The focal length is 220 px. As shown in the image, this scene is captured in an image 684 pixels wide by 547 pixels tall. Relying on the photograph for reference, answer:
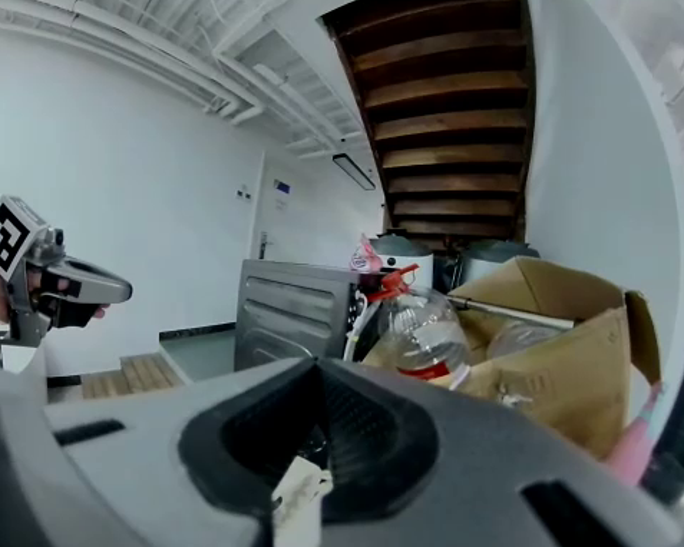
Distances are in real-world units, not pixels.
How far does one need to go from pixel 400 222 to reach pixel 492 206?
0.94 meters

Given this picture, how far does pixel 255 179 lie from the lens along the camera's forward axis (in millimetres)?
2143

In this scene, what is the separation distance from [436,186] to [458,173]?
0.727 ft

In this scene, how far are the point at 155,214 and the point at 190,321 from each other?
102.0cm

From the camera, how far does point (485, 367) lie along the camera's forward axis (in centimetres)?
32.4

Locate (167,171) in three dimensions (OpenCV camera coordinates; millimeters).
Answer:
(-1444, -839, 1339)

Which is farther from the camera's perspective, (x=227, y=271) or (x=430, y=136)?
(x=227, y=271)

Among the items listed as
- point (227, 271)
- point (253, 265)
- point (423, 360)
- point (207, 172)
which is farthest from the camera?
point (227, 271)

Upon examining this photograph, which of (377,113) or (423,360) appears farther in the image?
(377,113)

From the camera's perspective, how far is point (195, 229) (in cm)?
166.7

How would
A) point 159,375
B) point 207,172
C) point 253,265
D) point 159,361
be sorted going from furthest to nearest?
1. point 207,172
2. point 159,361
3. point 159,375
4. point 253,265

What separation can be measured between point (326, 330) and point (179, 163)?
1.90m

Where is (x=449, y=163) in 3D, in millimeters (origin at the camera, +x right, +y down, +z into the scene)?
(903, -883, 1571)

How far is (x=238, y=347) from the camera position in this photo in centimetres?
83.0

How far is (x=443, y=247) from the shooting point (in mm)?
2156

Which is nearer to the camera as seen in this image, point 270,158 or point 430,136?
point 430,136

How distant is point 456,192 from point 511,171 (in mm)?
506

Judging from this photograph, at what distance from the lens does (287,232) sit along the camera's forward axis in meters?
2.70

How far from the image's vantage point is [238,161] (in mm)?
1910

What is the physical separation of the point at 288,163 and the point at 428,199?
176.4 centimetres

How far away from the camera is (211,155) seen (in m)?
1.65

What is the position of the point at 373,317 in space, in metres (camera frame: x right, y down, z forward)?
(0.099, 0.137, 0.673)

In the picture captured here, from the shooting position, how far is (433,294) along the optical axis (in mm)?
644
